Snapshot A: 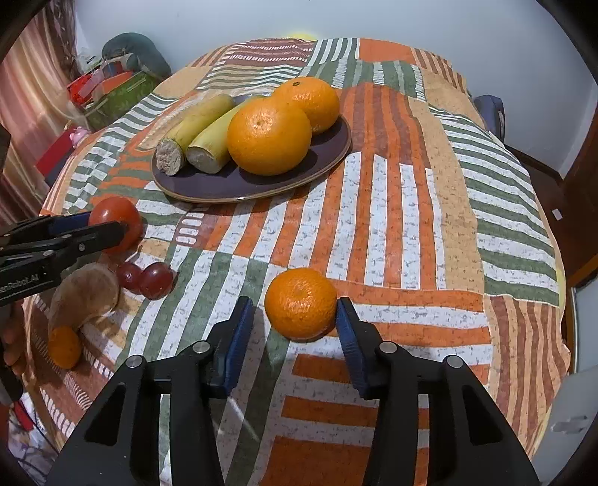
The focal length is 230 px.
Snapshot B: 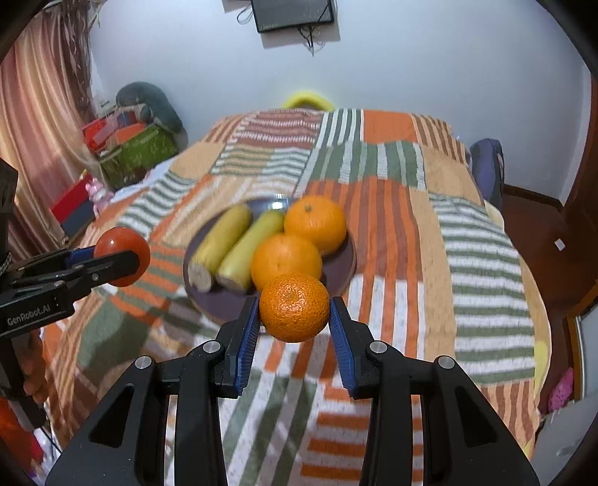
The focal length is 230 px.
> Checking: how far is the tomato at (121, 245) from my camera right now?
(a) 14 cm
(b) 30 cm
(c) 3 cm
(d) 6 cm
a
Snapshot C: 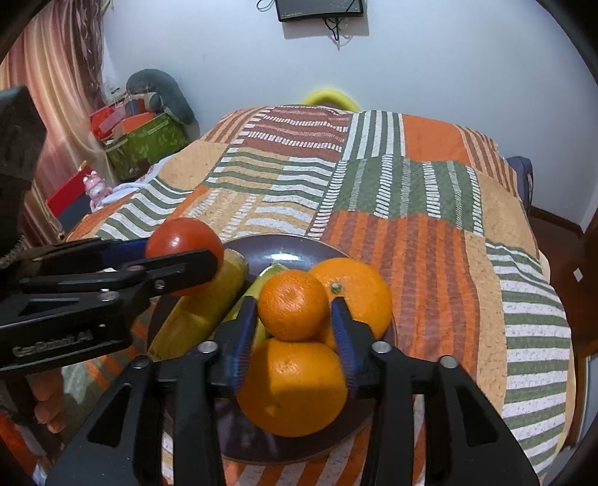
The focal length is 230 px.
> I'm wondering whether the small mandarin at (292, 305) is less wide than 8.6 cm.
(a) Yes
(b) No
a
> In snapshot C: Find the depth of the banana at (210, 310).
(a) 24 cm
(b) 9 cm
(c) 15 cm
c
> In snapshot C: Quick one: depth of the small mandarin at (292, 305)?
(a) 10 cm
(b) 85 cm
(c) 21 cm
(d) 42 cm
a
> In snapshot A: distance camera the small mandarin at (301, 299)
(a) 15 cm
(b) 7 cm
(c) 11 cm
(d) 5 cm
c
